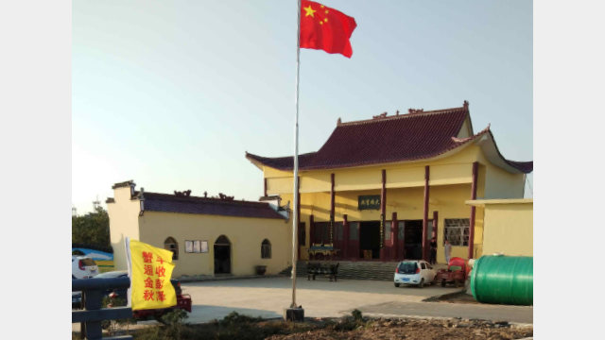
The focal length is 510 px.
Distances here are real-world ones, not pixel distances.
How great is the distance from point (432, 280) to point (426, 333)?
11363 millimetres

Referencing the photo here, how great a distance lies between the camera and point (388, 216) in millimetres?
26125

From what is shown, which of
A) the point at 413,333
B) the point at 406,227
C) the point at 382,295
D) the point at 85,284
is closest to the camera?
the point at 85,284

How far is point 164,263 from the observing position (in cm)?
644

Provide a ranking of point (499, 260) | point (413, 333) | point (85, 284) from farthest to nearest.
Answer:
point (499, 260), point (413, 333), point (85, 284)

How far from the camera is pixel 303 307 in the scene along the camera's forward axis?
1265 cm

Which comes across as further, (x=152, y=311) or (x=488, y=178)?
(x=488, y=178)

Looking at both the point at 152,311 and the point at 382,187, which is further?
the point at 382,187

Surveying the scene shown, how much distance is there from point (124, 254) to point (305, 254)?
1026 cm

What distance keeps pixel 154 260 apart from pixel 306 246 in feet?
72.1

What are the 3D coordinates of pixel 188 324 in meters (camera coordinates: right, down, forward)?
(-2.15, 2.92, 9.59)

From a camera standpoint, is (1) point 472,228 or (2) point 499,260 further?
(1) point 472,228

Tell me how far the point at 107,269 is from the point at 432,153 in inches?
576

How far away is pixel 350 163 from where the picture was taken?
24.8 m

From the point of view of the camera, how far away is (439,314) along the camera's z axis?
10953 millimetres

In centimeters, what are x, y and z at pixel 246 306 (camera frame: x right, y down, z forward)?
(-141, 343, 1277)

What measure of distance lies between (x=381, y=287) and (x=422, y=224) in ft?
26.4

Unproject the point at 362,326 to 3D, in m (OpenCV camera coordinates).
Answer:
(1.09, 2.84, 9.23)

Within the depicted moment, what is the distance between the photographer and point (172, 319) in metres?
8.63

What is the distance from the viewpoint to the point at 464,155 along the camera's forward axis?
21.7 metres

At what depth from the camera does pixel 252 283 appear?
2000cm

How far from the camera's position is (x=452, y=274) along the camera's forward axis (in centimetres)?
1839

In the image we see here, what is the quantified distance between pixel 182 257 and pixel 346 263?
7.50 metres
